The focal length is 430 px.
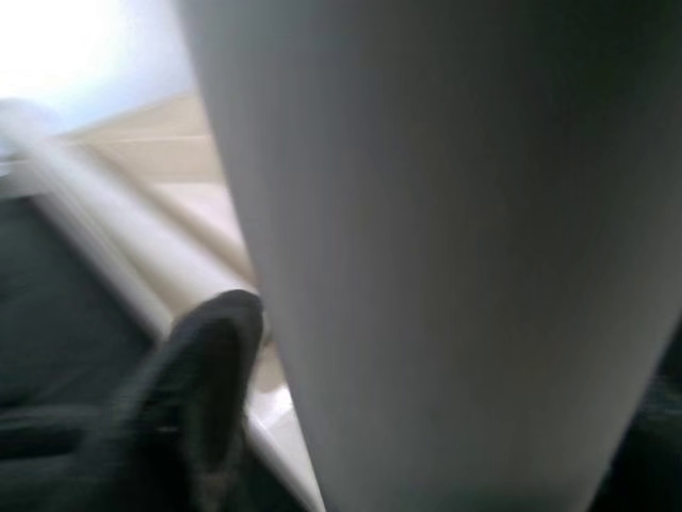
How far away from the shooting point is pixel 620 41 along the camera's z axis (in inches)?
1.54

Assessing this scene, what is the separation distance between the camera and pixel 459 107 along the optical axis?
1.70 inches

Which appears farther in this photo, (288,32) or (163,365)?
(163,365)

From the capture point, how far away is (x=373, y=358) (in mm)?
58

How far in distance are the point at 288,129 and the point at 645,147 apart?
0.038 metres

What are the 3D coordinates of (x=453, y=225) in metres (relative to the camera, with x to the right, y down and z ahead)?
(0.012, -0.003, 0.047)

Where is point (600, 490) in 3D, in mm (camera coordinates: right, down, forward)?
(38, 35, 64)

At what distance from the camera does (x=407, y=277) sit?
51mm

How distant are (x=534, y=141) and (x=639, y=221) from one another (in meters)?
0.017

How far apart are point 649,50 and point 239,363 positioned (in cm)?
7.2

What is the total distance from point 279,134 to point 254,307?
0.045 meters

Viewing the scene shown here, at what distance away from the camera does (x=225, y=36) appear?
0.160 feet

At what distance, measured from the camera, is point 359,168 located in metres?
0.047

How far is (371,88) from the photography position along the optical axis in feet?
0.145

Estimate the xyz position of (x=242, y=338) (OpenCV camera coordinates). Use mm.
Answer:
(-18, 16, 80)

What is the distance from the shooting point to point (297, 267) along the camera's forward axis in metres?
0.058

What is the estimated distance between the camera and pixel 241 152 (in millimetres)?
55

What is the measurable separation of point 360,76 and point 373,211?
0.047ft

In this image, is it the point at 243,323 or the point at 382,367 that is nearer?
the point at 382,367
